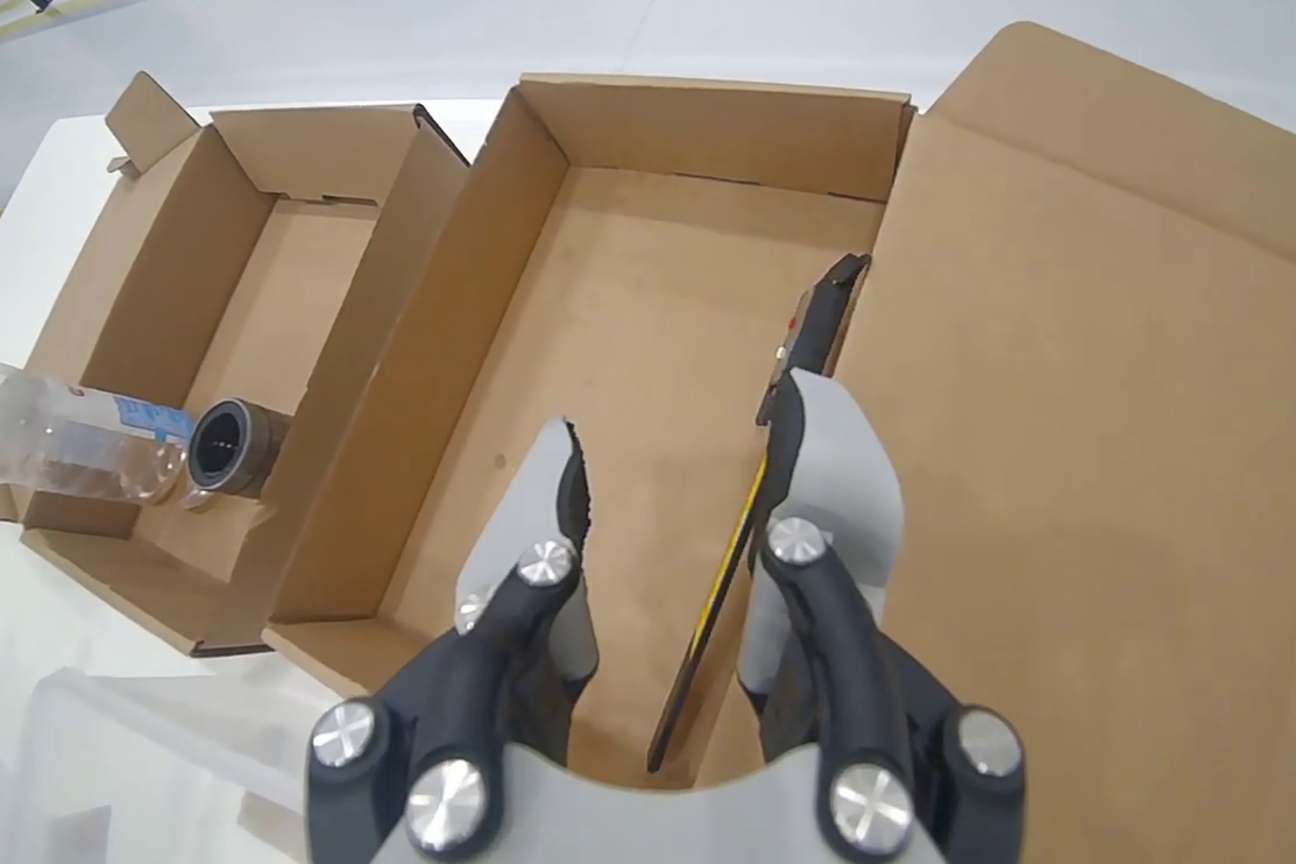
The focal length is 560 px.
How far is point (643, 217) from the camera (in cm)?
32.9
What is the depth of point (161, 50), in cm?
240.7
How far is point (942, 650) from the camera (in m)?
0.187
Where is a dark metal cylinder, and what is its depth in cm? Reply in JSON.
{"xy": [234, 443], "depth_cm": 30.4}
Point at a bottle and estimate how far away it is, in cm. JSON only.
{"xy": [90, 439], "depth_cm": 29.3}
